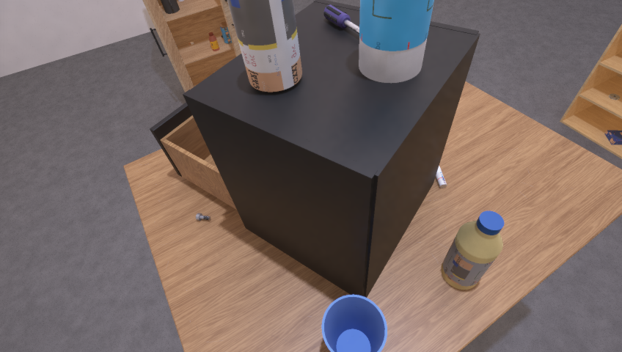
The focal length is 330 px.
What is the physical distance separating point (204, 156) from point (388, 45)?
535mm

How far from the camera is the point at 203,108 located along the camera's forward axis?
0.40m

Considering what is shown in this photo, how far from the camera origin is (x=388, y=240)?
0.49m

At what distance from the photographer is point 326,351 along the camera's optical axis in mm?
498

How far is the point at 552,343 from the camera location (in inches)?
48.97

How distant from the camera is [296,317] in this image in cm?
53.3

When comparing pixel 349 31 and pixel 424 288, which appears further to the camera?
pixel 424 288

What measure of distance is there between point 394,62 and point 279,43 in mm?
127

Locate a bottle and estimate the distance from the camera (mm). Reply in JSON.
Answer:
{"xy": [473, 251], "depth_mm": 452}

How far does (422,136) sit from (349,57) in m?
0.14

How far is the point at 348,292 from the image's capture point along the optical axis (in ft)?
1.80

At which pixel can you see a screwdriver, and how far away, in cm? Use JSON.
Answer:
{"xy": [339, 17], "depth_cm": 46.2}

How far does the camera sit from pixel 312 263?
555mm

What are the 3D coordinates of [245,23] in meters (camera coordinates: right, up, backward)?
(-0.065, 0.151, -0.326)

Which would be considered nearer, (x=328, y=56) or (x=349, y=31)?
(x=328, y=56)

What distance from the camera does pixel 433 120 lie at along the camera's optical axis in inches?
16.09

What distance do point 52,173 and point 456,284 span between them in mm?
2452

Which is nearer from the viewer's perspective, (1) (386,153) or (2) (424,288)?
(1) (386,153)

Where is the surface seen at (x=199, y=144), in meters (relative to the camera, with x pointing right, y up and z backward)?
(-0.249, 0.071, -0.732)
